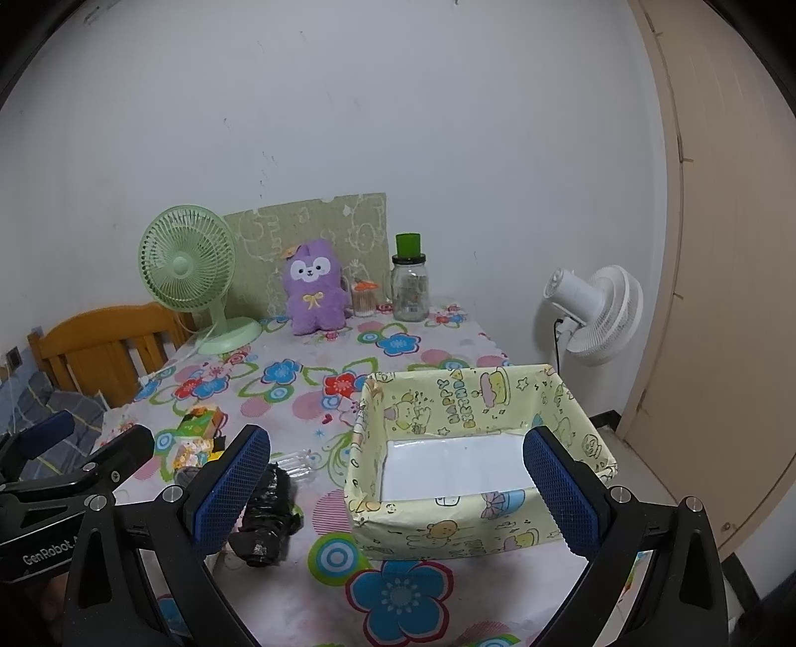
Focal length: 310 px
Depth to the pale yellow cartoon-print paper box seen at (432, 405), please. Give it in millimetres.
306 millimetres.
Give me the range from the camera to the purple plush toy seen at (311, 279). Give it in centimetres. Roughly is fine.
63 centimetres.
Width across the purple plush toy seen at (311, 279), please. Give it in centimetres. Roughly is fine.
12 centimetres.
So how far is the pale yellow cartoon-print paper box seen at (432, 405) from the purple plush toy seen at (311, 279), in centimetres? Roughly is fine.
43 centimetres.
